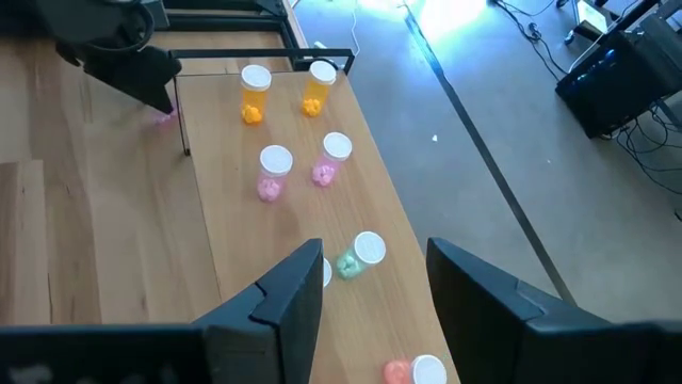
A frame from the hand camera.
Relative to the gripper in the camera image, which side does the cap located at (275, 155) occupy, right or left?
left

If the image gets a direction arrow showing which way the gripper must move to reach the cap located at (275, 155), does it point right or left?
left

